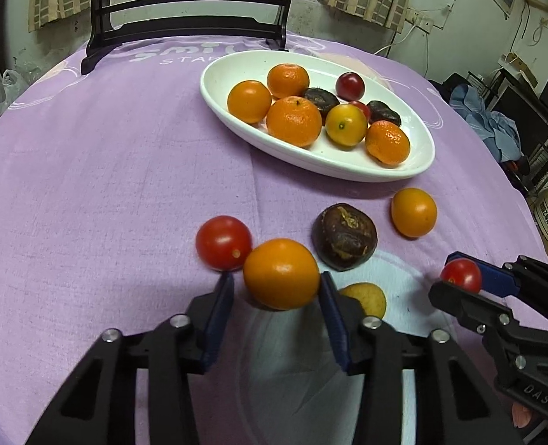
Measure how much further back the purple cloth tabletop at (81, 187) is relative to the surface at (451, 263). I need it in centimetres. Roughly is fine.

2

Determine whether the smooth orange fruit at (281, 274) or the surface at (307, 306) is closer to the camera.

smooth orange fruit at (281, 274)

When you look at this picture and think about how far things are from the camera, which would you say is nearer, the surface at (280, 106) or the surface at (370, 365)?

surface at (370, 365)

